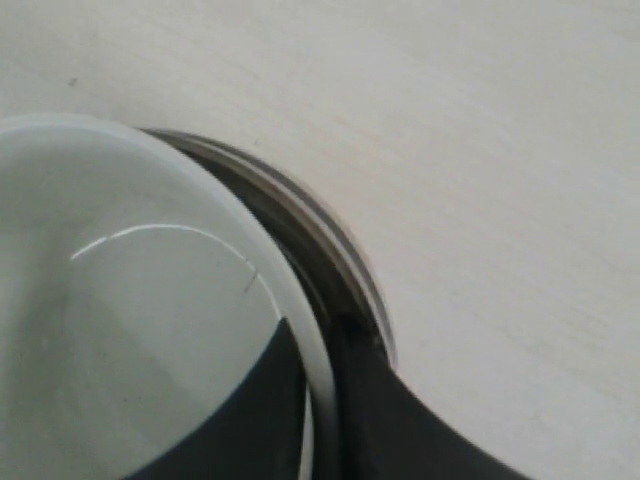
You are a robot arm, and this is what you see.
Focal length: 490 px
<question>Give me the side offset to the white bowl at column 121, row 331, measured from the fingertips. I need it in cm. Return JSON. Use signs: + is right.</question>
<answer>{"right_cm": -6.2}</answer>
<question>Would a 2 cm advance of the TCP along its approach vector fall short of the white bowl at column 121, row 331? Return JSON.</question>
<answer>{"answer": true}</answer>
